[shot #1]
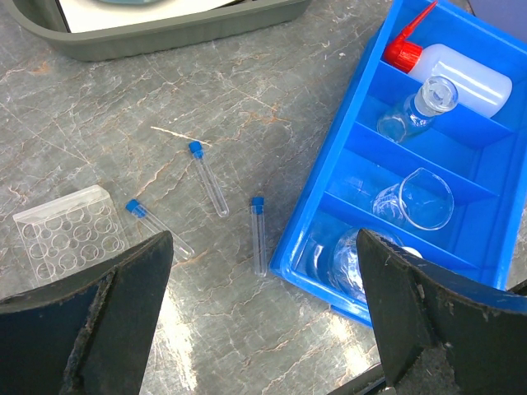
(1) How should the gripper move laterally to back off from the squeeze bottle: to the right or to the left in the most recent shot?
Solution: left
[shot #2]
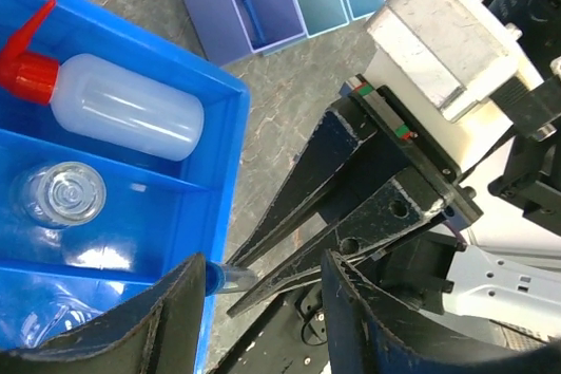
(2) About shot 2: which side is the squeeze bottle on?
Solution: left
